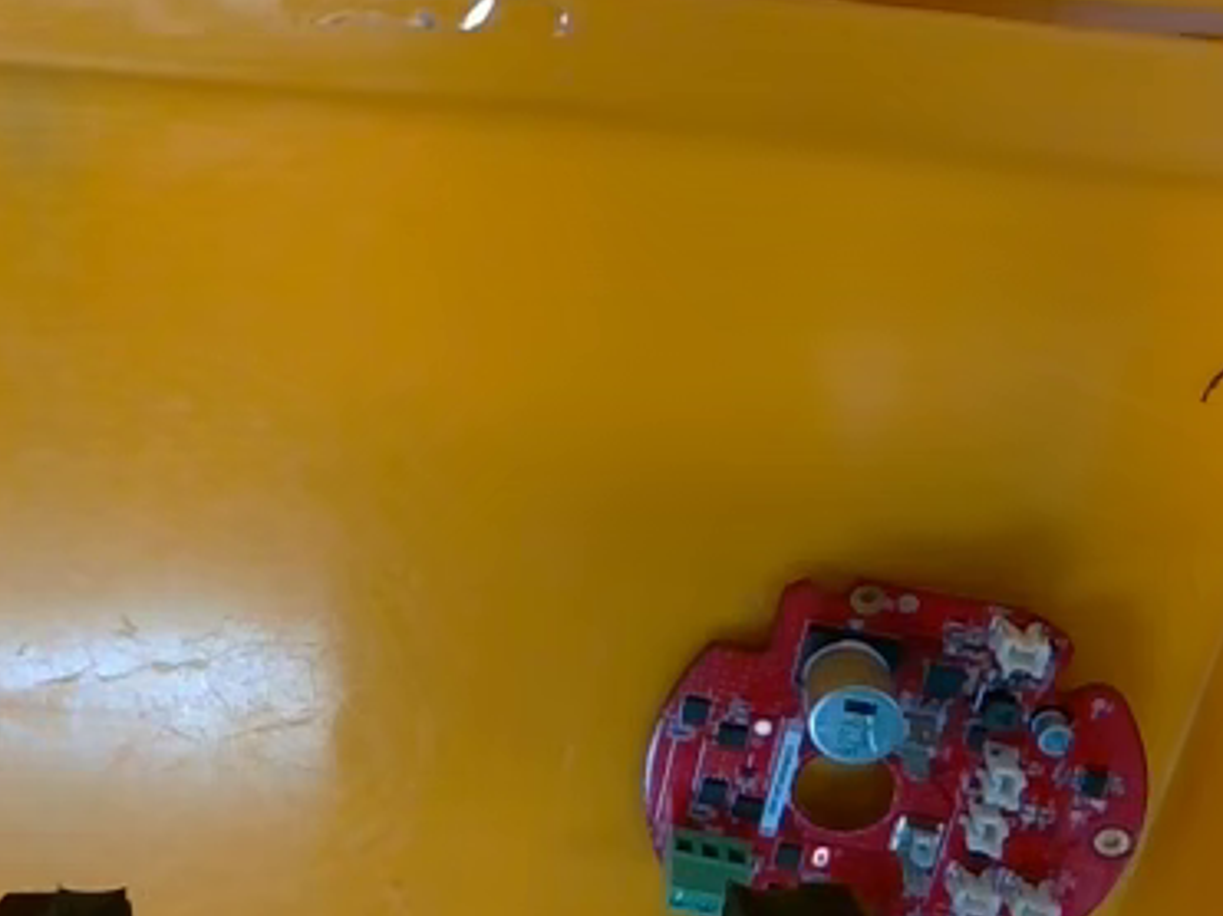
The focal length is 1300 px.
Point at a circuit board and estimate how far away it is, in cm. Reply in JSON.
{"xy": [947, 769], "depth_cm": 23.9}
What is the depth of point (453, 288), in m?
0.218
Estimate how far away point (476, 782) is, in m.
0.257
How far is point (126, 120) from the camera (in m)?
0.209
